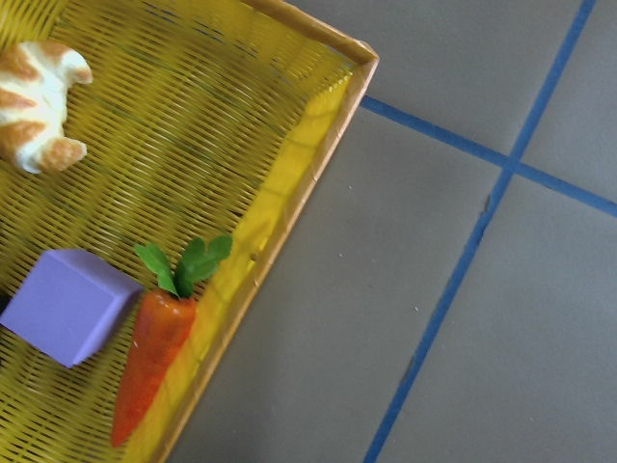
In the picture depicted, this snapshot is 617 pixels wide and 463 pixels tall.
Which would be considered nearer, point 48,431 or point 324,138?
point 324,138

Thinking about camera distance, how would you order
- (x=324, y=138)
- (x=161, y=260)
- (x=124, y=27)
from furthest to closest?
(x=124, y=27)
(x=161, y=260)
(x=324, y=138)

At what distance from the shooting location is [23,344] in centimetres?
37.1

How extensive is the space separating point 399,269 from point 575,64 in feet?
0.711

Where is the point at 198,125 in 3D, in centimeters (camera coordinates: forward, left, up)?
(36.2, 9.0, 8.4)

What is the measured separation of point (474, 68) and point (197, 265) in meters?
0.270

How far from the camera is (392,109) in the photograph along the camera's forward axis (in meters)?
0.361

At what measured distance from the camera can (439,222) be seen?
36.6 centimetres

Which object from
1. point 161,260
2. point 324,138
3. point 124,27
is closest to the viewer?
point 324,138

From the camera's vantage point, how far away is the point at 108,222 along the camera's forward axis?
36.8cm

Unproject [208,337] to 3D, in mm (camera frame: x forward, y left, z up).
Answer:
(324, 73, -78)

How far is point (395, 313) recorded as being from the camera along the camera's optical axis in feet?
1.219

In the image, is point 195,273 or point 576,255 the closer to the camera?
point 195,273

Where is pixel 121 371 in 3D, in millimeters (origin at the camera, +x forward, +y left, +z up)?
(372, 157, -118)

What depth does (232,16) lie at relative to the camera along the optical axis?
0.324m

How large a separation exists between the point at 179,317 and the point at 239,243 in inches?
2.79

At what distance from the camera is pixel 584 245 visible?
14.32 inches

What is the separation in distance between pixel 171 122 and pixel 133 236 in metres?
0.099

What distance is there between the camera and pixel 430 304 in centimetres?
37.0

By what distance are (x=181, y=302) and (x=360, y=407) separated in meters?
0.174

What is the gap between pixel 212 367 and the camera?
0.316 meters

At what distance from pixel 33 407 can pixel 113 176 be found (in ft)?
0.674

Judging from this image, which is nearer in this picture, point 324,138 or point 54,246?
point 324,138
